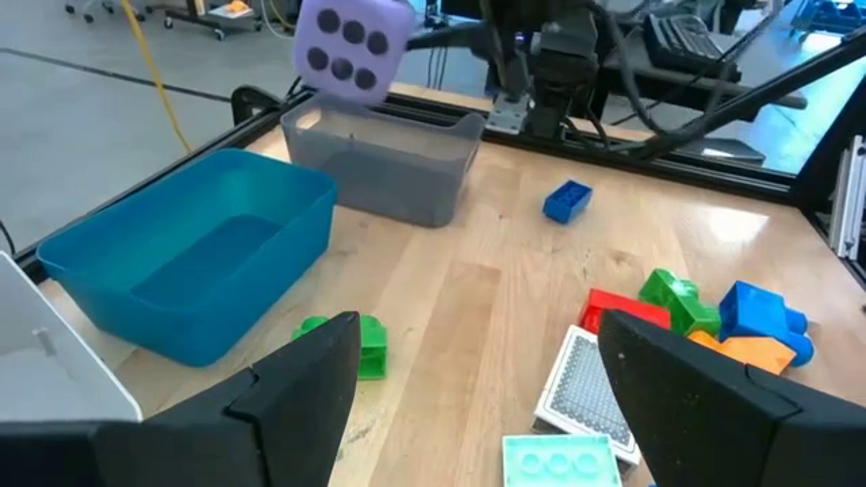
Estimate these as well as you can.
Need depth of the grey bin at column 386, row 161 from the camera. No need to be exact. Answer in a sentence.
Answer: The grey bin sits 42 cm from the camera.
am I lined up on the grey bin to within 3.1 cm
Reply YES or NO.
Answer: NO
